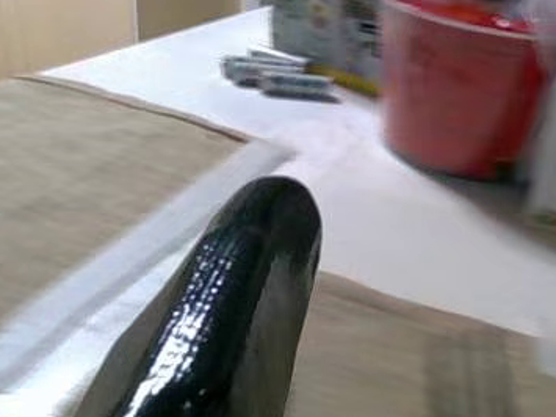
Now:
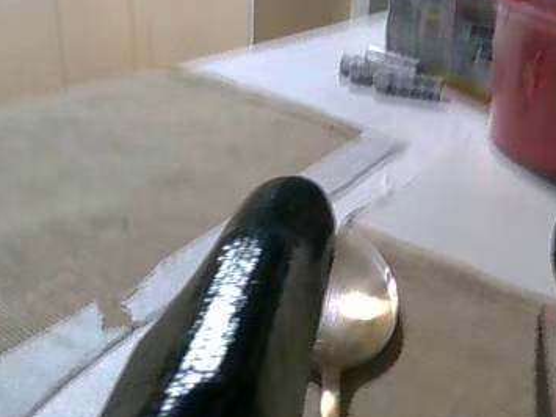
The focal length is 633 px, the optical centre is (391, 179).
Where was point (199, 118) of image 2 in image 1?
[63, 134]
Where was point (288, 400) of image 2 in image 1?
on the gripper
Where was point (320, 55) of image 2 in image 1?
[202, 56]
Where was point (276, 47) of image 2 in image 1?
[153, 49]
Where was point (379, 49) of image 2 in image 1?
[264, 48]
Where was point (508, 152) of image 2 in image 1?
[400, 155]
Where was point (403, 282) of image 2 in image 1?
hidden
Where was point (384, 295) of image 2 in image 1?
hidden
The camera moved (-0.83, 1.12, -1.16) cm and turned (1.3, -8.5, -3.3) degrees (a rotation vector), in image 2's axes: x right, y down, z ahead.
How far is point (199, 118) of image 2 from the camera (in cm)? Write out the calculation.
In image 1: (63, 134)
Lens distortion: small
Without the rotation = (63, 134) rotated by (-1.3, 8.5, 3.3) degrees = (177, 136)
Parallax in x = 177 − 199 = -22 px
Pixels from centre = 177 − 391 = -214 px
Depth = (focal length × move right − pixels from centre × move ahead) / parallax = (633 × (-0.83) − (-214) × (-1.16)) / (-22) = (-525.39 − 248.24) / (-22) = -773.63 / (-22) = 35.2 cm
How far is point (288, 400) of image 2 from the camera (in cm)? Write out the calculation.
In image 1: it moves with the camera, so can't triangulate
Depth ≈ 7.0 cm
